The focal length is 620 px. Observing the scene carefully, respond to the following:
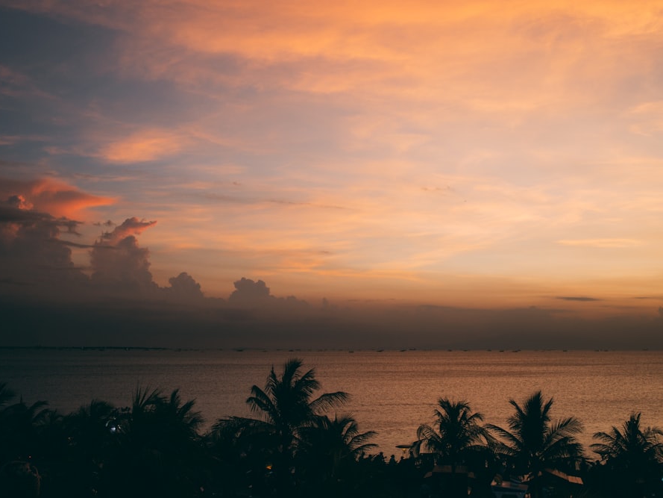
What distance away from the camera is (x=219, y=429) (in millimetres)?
28058

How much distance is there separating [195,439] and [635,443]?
1049 inches

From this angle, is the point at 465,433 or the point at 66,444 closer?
the point at 66,444

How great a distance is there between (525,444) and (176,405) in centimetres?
1921

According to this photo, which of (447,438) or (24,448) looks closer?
(24,448)

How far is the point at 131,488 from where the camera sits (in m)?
18.4

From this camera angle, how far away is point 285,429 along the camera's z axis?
27.8 m

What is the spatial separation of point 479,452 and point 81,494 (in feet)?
73.3

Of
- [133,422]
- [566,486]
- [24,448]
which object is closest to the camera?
[133,422]

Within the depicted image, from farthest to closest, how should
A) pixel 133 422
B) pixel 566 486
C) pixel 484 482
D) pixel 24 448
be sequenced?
1. pixel 484 482
2. pixel 566 486
3. pixel 24 448
4. pixel 133 422

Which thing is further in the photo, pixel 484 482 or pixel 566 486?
pixel 484 482

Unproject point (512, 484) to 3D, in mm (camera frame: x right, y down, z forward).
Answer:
(10044, 13099, 34516)

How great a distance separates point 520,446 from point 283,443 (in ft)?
43.2

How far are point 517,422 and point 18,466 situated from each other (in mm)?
28071

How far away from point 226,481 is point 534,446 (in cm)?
1583

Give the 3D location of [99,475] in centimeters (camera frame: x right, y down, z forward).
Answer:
(-720, 703, 1897)

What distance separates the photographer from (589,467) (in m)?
44.7

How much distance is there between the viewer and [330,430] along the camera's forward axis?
27.2 metres

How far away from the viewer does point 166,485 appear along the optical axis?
18.4 m

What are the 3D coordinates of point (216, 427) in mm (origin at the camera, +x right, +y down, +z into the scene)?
(-5199, 8081, 27790)

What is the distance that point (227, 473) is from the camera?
29.4 meters

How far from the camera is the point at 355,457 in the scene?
2797 centimetres

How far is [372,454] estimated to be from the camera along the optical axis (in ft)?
236
